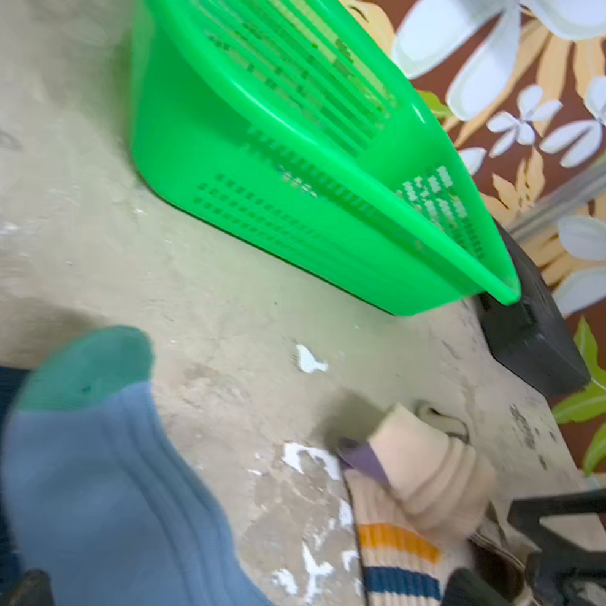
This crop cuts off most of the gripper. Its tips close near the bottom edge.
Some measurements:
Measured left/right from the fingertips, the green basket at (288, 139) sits 0.016 m to the right.
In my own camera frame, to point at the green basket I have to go up.
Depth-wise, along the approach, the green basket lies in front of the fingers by 0.150 m.
